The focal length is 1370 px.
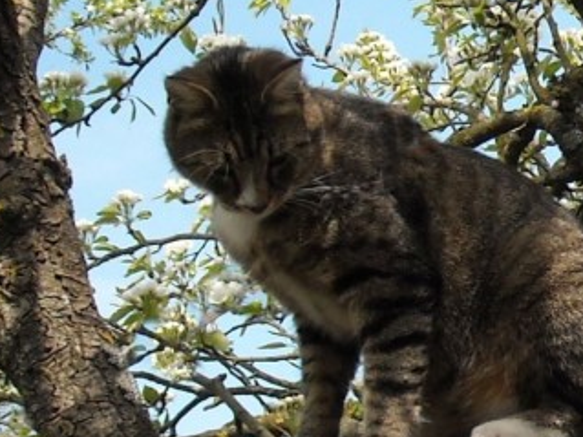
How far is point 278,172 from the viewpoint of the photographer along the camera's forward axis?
3677 millimetres

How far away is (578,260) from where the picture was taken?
3.47m

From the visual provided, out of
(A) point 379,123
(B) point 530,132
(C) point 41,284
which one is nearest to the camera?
(C) point 41,284

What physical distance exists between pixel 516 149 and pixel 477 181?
4.84ft

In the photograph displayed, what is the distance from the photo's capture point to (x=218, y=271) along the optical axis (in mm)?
4689

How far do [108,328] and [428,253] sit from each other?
0.85 m

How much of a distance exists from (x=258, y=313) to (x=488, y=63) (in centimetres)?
172

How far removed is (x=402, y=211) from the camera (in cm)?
357

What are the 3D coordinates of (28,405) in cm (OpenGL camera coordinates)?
(-59, -42, -308)

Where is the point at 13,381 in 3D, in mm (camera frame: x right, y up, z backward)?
(-627, -368, -3104)

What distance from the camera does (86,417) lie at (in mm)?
2976

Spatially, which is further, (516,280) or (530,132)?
(530,132)

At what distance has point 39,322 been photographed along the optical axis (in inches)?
123

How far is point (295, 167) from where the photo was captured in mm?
3666

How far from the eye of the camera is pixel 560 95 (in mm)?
5083

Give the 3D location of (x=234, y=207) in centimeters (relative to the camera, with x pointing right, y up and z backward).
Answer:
(-15, 3, -373)

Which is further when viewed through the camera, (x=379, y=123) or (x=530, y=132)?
(x=530, y=132)

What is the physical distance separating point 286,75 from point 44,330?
110 cm

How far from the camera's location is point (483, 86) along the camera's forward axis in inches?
229

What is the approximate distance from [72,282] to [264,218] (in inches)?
24.7

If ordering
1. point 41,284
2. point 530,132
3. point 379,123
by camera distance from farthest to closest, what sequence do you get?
point 530,132
point 379,123
point 41,284

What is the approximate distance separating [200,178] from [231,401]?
2.21 feet
